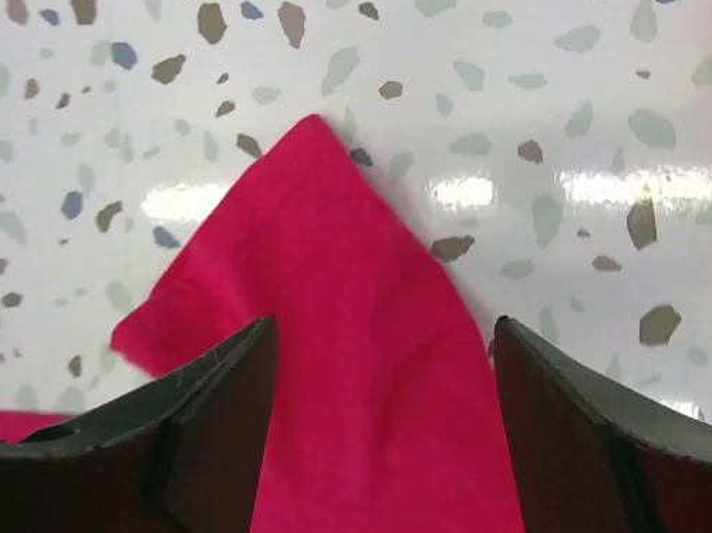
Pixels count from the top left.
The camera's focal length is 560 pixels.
Operator: Robot, is the cloth at [388, 496] under 8.7 centimetres from your finger tips? (yes/no)
Robot: No.
